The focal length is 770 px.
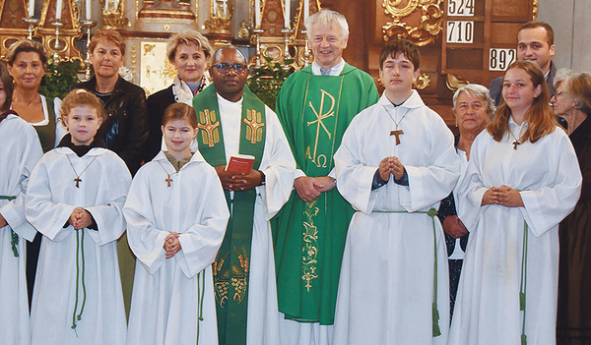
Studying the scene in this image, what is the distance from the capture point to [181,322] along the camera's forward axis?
450 centimetres

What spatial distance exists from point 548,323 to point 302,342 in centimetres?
164

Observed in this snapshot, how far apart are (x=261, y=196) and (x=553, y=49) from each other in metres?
2.46

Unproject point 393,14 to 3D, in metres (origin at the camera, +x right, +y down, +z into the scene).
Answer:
(0.98, -1.59, 7.71)

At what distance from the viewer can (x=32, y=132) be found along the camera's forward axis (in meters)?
4.89

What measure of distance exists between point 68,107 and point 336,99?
182 cm

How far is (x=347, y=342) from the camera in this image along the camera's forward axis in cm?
502

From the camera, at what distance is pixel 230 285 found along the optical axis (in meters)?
4.96

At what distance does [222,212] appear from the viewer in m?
4.60

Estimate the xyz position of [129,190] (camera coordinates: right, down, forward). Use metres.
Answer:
(-1.00, 0.11, 4.66)

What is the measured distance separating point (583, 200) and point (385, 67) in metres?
1.49

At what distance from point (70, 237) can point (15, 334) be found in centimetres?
70

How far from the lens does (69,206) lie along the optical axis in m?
4.58

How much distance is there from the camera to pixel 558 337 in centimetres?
474

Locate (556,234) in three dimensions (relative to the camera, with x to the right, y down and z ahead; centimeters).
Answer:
(157, 37, 465)

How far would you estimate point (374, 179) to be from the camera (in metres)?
4.77

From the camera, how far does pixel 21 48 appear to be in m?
5.12

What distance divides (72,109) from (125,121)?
0.68m
